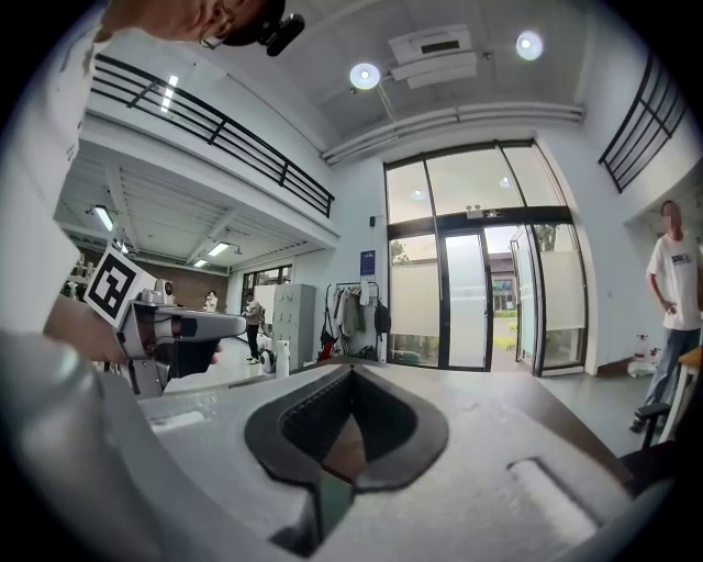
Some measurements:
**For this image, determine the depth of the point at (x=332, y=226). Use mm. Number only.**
3118

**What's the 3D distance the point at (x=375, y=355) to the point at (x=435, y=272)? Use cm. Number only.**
166.6

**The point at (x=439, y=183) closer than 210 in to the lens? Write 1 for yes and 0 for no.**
1

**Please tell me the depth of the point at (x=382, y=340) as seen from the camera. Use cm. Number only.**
266.5

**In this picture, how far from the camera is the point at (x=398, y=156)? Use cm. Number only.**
314.2

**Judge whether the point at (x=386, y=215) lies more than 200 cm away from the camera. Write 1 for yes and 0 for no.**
1

